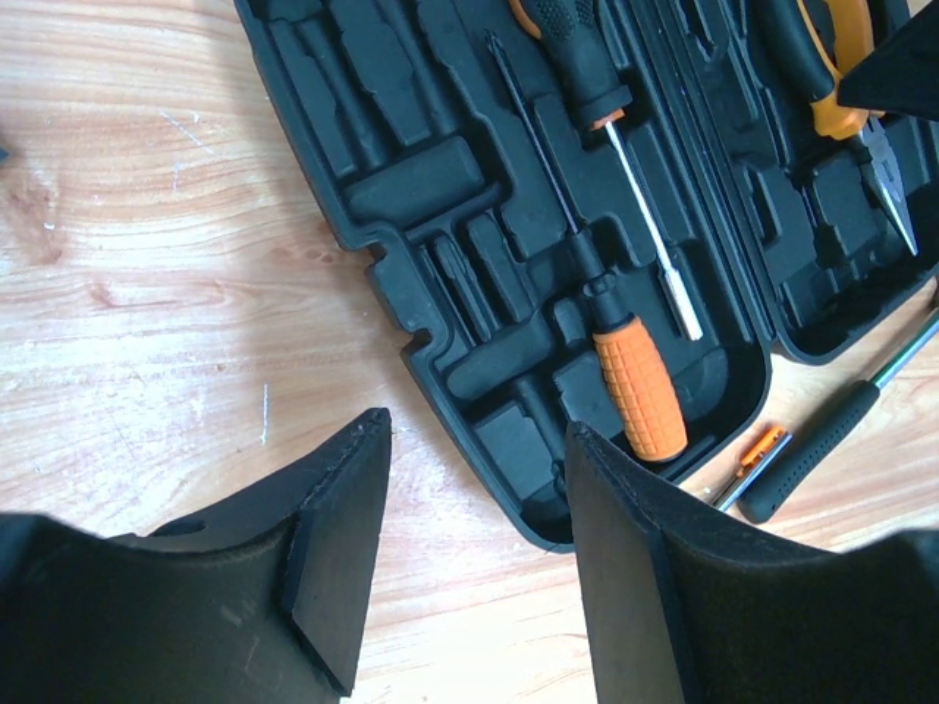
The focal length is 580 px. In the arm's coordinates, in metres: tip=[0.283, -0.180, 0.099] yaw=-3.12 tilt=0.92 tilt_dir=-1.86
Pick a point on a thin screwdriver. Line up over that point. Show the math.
Thin screwdriver: pixel (562, 25)
Spot straight below the gripper: (398, 399)
Gap right in the picture ~ 0.051 m
Gap up in the picture ~ 0.142 m
Picture right, in the arm's axes = (cos(yaw), sin(yaw)) = (cos(-3.12), sin(-3.12)) = (-1.000, -0.022)
Picture up, in the arm's axes = (-sin(yaw), cos(yaw)) = (0.022, -1.000)
Move = gap right * picture right + gap up * picture up = 0.051 * (-1.000, -0.022) + 0.142 * (0.022, -1.000) = (-0.048, -0.143) m
Target = tip + move = (0.283, -0.180) + (-0.048, -0.143) = (0.235, -0.323) m
Distance to move = sqrt((-0.048)**2 + (-0.143)**2) = 0.151 m
Lined up before moving (within 0.02 m)? 0.151 >= 0.02, so no
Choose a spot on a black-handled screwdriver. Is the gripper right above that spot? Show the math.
Black-handled screwdriver: pixel (832, 424)
Spot straight below the gripper: (398, 399)
Gap right in the picture ~ 0.236 m
Gap up in the picture ~ -0.016 m
Picture right, in the arm's axes = (cos(yaw), sin(yaw)) = (cos(-3.12), sin(-3.12)) = (-1.000, -0.022)
Picture up, in the arm's axes = (-sin(yaw), cos(yaw)) = (0.022, -1.000)
Move = gap right * picture right + gap up * picture up = 0.236 * (-1.000, -0.022) + (-0.016) * (0.022, -1.000) = (-0.236, 0.011) m
Target = tip + move = (0.283, -0.180) + (-0.236, 0.011) = (0.047, -0.169) m
Distance to move = sqrt((-0.236)**2 + 0.011**2) = 0.236 m
Lined up (within 0.02 m)? 0.236 >= 0.02, so no
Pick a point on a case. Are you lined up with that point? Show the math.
Case: pixel (415, 153)
Spot straight below the gripper: (398, 399)
Gap right in the picture ~ -0.002 m
Gap up in the picture ~ 0.090 m
Picture right, in the arm's axes = (cos(yaw), sin(yaw)) = (cos(-3.12), sin(-3.12)) = (-1.000, -0.022)
Picture up, in the arm's axes = (-sin(yaw), cos(yaw)) = (0.022, -1.000)
Move = gap right * picture right + gap up * picture up = -0.002 * (-1.000, -0.022) + 0.090 * (0.022, -1.000) = (0.004, -0.090) m
Target = tip + move = (0.283, -0.180) + (0.004, -0.090) = (0.287, -0.270) m
Distance to move = sqrt(0.004**2 + (-0.090)**2) = 0.090 m
Lined up (within 0.02 m)? 0.090 >= 0.02, so no
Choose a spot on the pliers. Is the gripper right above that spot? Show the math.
Pliers: pixel (790, 35)
Spot straight below the gripper: (398, 399)
Gap right in the picture ~ 0.178 m
Gap up in the picture ~ 0.171 m
Picture right, in the arm's axes = (cos(yaw), sin(yaw)) = (cos(-3.12), sin(-3.12)) = (-1.000, -0.022)
Picture up, in the arm's axes = (-sin(yaw), cos(yaw)) = (0.022, -1.000)
Move = gap right * picture right + gap up * picture up = 0.178 * (-1.000, -0.022) + 0.171 * (0.022, -1.000) = (-0.174, -0.175) m
Target = tip + move = (0.283, -0.180) + (-0.174, -0.175) = (0.109, -0.355) m
Distance to move = sqrt((-0.174)**2 + (-0.175)**2) = 0.247 m
Lined up (within 0.02 m)? 0.247 >= 0.02, so no
